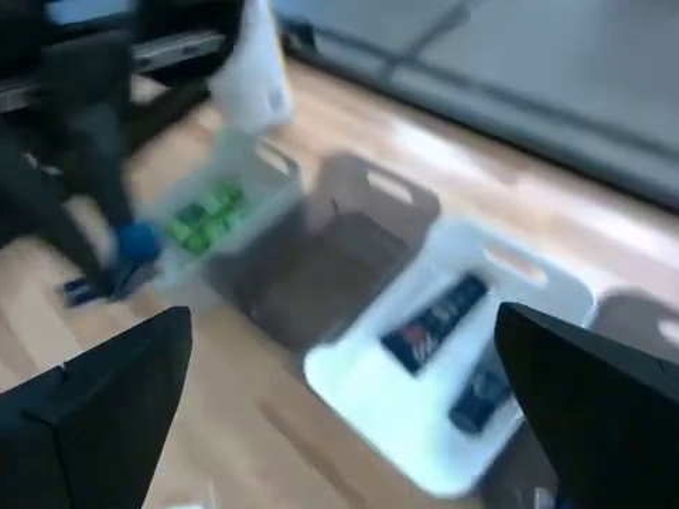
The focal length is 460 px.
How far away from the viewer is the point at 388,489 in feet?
1.185

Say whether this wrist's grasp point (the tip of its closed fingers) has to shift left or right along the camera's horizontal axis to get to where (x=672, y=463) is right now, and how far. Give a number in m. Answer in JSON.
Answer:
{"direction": "right", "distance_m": 0.041}

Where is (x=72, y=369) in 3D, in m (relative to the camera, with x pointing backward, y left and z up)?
(-0.071, 0.042, -0.018)

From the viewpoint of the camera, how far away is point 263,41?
1.821 feet

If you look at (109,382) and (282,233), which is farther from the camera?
(282,233)

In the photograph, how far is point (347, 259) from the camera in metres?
0.494

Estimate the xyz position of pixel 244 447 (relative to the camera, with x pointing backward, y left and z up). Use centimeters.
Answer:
(-39.3, 8.3, -16.6)

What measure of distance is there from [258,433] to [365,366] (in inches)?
4.35

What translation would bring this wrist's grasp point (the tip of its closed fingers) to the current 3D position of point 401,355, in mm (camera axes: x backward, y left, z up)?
(-306, -50, -71)

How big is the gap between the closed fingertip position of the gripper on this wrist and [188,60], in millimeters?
168

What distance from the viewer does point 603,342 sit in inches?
3.38

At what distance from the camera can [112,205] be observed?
0.147m

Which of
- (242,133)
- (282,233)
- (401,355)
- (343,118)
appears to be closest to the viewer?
(401,355)

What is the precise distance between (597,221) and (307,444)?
0.361 metres

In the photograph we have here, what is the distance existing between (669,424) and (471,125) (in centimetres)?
56.0

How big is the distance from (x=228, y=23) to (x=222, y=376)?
0.328 metres

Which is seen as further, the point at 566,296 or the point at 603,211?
the point at 603,211

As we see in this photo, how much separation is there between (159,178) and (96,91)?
0.492 metres

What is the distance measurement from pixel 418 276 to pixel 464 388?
10.4cm

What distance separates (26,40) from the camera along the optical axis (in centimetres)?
15.2

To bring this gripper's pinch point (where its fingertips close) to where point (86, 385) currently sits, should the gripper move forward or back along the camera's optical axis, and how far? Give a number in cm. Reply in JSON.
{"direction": "back", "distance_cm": 4.4}

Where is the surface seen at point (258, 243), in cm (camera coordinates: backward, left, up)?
(-46.0, 8.2, 1.1)

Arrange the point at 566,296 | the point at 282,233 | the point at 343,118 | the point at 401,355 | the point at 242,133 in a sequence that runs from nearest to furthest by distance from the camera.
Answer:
the point at 566,296 → the point at 401,355 → the point at 282,233 → the point at 242,133 → the point at 343,118

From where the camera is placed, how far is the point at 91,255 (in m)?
0.141

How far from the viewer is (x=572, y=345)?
8.4 cm

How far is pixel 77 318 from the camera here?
0.494m

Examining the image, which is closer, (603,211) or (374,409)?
(374,409)
